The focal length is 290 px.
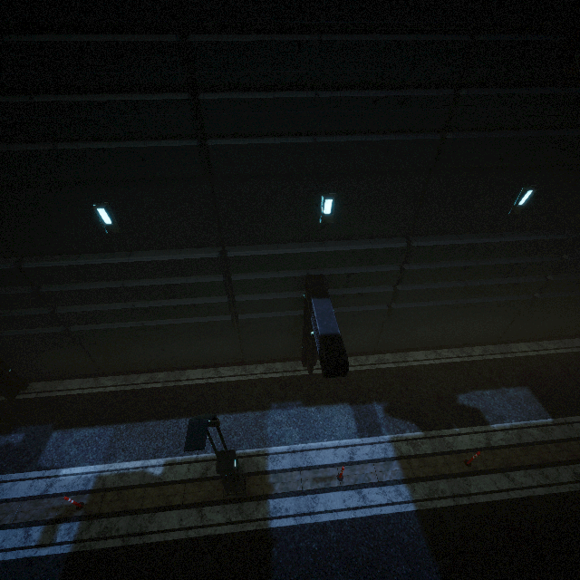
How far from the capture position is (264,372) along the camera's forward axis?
12555 millimetres

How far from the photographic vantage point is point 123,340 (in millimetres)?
11281

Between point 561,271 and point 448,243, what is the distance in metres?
5.18

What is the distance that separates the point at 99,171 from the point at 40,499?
10195 mm

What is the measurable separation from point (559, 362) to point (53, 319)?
67.3 feet

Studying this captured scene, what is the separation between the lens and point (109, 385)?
12102 millimetres

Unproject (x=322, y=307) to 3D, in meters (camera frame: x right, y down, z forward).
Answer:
(0.95, 0.52, 8.53)

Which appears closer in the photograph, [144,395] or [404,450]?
[404,450]

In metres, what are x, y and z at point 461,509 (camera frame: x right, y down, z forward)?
(5.28, 6.76, 8.91)

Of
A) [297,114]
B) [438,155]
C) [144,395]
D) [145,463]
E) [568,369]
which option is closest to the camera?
[297,114]

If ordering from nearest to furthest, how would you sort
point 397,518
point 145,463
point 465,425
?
point 397,518, point 145,463, point 465,425

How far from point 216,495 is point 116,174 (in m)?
9.75

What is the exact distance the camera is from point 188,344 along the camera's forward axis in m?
11.8

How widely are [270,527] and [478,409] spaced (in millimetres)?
8711

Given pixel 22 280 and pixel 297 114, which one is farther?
pixel 22 280

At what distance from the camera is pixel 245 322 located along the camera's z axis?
11.0 m

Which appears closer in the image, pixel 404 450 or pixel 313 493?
pixel 313 493

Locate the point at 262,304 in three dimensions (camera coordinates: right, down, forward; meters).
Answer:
(-1.00, 0.54, 10.46)

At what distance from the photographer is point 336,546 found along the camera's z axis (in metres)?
8.27

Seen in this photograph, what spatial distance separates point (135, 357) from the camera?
1202cm

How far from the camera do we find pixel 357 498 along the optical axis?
29.9ft

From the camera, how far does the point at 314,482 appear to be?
31.0ft

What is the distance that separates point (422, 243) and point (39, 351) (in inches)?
577
